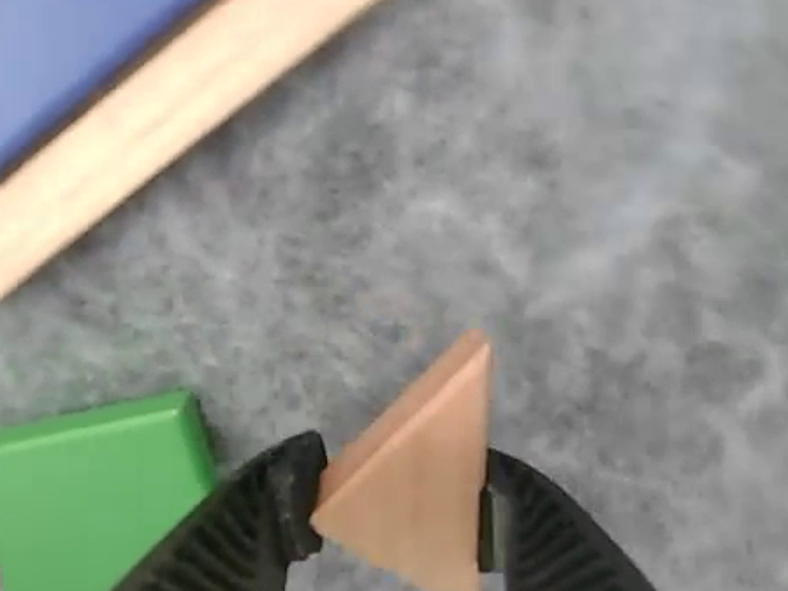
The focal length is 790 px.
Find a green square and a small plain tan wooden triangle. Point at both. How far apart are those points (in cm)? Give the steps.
Green square: at (83, 493), depth ≈ 12.4 cm
Small plain tan wooden triangle: at (423, 481), depth ≈ 11.8 cm
Difference in the image plane ≈ 5.3 cm
Depth difference = 12.4 − 11.8 = 0.6 cm
Distance = √(difference in the image plane² + depth difference²) = √(5.3² + 0.6²) = 5.3 cm
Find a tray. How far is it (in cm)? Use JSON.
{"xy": [180, 88], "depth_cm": 10.5}
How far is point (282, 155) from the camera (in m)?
0.115
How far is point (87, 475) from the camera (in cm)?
12.3
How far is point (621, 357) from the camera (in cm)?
13.4
